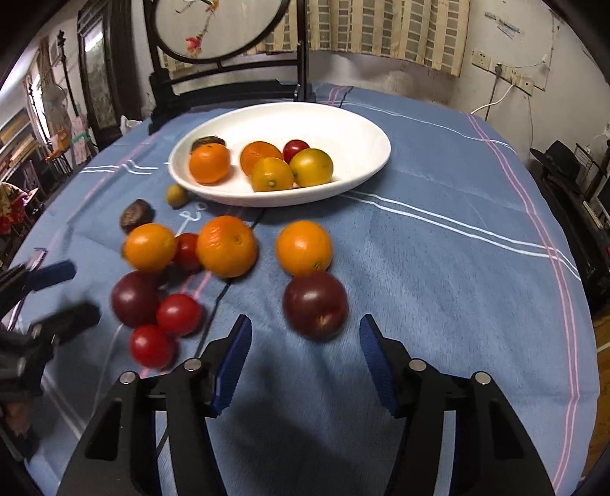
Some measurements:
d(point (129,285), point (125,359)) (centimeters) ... 5.7
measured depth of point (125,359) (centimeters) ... 12.0
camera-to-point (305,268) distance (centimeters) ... 14.5
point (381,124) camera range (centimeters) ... 34.0
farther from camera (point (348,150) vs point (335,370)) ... point (348,150)
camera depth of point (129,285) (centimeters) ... 12.1
